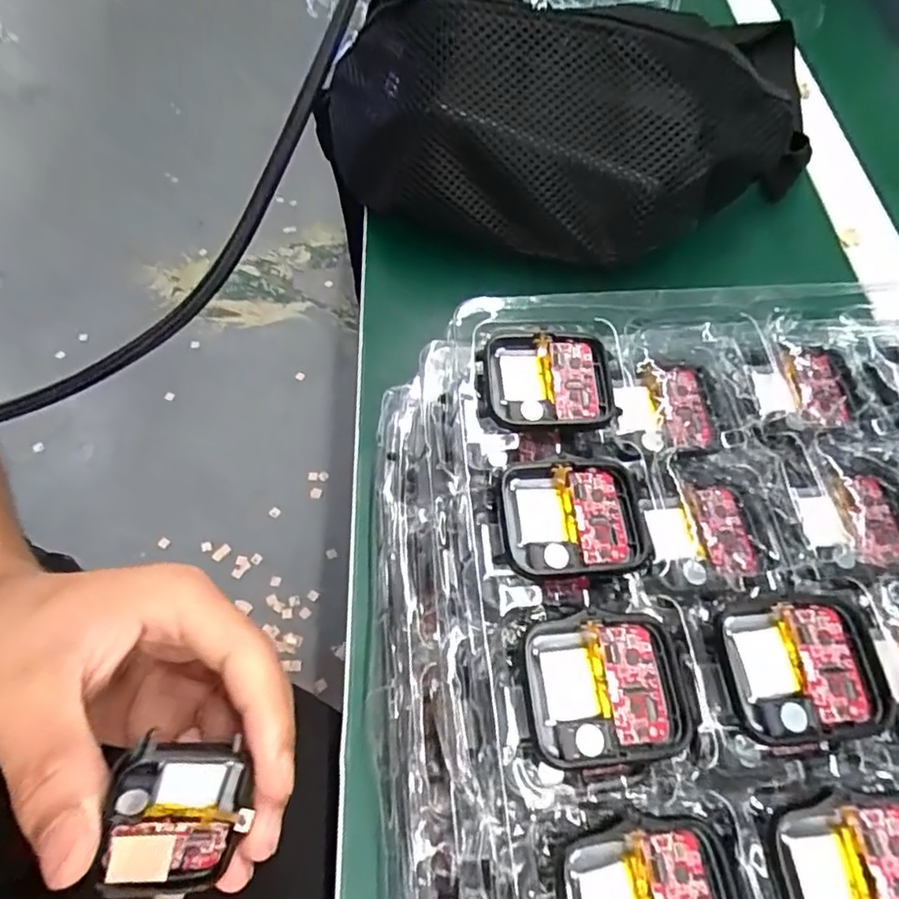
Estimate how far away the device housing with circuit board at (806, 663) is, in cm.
16.8
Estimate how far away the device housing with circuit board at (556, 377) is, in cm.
20.8
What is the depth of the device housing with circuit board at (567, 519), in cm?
18.6
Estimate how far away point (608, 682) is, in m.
0.162
